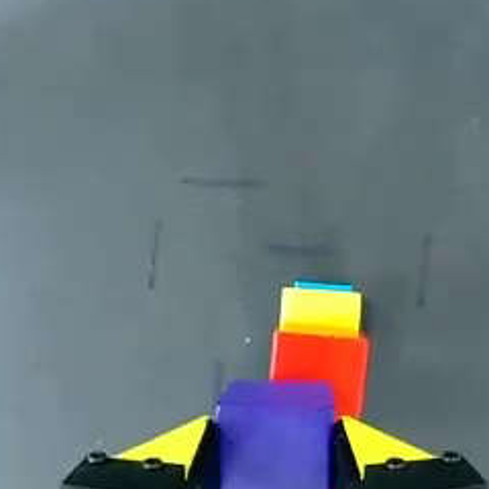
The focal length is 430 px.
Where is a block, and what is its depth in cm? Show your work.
Location: (333, 361)
Endpoints: (272, 370), (365, 378)
Size in the image = √((365 - 272)² + (378 - 370)²) = 93 px
True size ≈ 2.9 cm
Depth = focal length · true size / size in the image = 430 · 2.9 / 93 = 13.4 cm
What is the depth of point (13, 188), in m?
0.266
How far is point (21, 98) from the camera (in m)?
0.270
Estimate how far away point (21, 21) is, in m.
0.276
